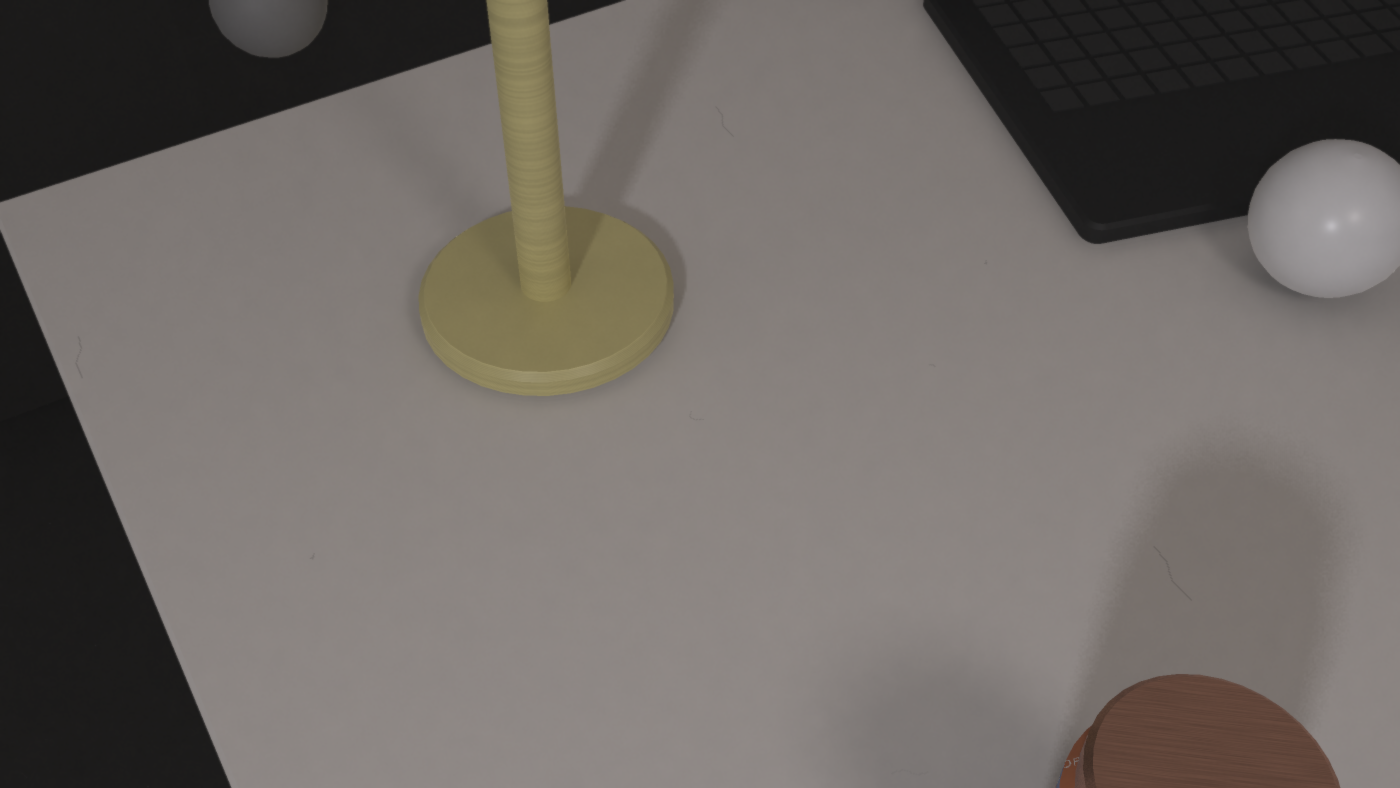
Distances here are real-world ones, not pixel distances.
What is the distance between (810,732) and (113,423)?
12.01 inches

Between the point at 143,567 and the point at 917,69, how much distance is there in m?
0.444

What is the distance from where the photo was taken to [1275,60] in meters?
0.733

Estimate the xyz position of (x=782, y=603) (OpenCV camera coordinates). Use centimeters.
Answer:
(3.0, 7.6, 52.8)

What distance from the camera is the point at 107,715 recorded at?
4.253ft

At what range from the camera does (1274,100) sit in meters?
0.712

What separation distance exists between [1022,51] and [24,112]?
970 mm

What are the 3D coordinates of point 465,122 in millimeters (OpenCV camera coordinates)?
(-115, -133, 719)

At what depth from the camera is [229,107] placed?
1896 millimetres

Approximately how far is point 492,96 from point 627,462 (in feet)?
0.820

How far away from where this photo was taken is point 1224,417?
589 mm

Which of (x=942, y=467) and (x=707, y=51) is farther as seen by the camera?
(x=707, y=51)

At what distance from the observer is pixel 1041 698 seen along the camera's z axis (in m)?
0.502

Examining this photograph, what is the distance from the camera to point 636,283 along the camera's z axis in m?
0.621

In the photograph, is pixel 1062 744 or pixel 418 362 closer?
pixel 1062 744

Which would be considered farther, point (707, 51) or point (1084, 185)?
point (707, 51)

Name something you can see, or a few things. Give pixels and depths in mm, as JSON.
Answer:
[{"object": "ball", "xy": [1328, 218], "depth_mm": 591}]

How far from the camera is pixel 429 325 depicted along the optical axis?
605mm
